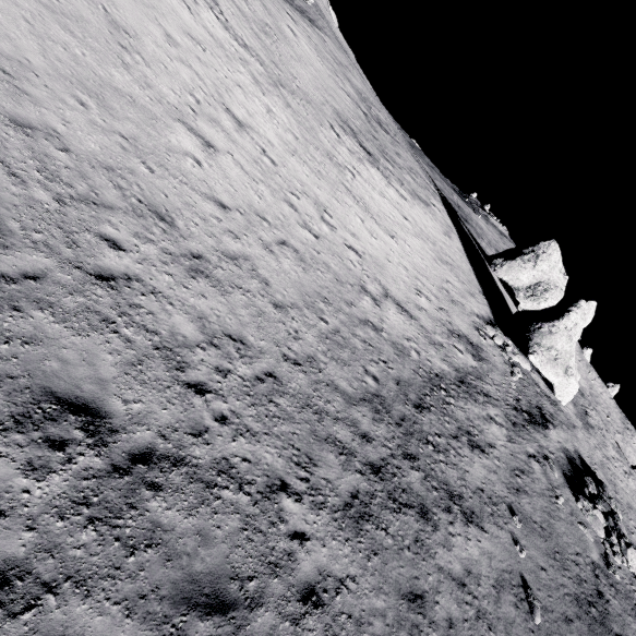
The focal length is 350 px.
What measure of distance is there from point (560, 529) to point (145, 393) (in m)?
18.8

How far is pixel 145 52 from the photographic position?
41.2 feet

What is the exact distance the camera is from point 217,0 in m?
18.0

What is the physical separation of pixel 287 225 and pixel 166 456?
1023 centimetres

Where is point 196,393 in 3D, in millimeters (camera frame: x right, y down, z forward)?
(-2852, 1769, 8294)

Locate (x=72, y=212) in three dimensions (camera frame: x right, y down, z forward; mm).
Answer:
(-5704, -2467, 8147)

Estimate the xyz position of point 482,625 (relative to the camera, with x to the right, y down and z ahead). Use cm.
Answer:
(481, 896, 1026)

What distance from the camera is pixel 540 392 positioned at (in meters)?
24.5

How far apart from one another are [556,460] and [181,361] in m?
21.5

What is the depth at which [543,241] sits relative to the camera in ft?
115

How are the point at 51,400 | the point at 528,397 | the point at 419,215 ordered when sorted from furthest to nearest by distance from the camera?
the point at 419,215, the point at 528,397, the point at 51,400

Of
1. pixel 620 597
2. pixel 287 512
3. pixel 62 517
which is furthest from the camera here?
pixel 620 597

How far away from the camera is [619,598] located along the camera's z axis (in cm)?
1553

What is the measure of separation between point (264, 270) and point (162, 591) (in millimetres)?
9045

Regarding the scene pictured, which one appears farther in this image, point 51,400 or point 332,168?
point 332,168

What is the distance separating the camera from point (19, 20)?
30.3 feet

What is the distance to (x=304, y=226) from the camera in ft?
51.0

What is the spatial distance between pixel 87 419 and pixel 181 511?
2427 millimetres

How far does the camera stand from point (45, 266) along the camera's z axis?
23.5ft

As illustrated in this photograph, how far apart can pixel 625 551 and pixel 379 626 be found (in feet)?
57.0

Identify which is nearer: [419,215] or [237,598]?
[237,598]

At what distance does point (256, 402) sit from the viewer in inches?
368
